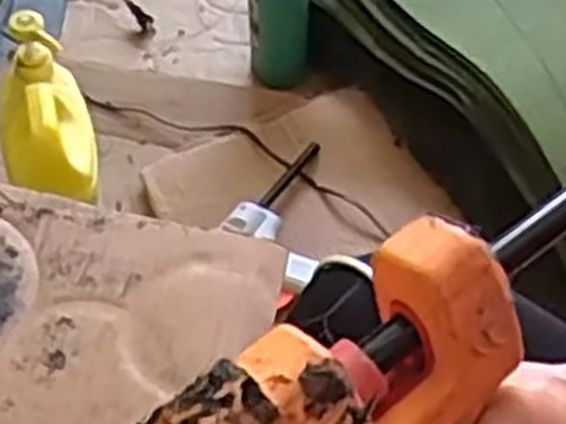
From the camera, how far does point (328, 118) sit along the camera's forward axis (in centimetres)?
110.6

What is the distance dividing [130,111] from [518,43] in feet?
1.372

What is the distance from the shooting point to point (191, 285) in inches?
23.50

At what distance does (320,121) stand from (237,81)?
0.113 m

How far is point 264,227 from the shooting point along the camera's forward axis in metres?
1.008

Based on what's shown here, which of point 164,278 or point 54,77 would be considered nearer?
point 164,278

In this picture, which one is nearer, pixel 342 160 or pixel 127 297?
pixel 127 297

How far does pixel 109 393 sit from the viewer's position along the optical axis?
0.559 meters

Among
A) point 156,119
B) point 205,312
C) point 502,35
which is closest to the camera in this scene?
point 205,312

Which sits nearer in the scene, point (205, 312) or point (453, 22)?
point (205, 312)

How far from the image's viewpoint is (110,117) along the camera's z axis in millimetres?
1122

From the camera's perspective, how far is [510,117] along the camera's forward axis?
94.9 cm

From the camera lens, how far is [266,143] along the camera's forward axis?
1096 mm

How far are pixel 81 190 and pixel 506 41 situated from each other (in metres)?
0.443

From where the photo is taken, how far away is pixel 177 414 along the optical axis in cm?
25.9

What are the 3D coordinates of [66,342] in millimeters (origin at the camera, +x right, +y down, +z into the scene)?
(-118, 71, 577)

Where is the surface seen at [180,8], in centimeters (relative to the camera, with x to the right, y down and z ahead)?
(-12.3, -24.4, 124.7)

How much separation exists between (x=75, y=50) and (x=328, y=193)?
36.2 centimetres

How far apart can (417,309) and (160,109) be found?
88.0 centimetres

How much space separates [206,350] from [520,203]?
0.461 meters

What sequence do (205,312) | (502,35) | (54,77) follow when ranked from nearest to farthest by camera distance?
(205,312) < (54,77) < (502,35)

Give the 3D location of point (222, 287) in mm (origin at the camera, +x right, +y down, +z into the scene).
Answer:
(-35, 43, 596)

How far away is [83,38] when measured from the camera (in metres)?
1.224
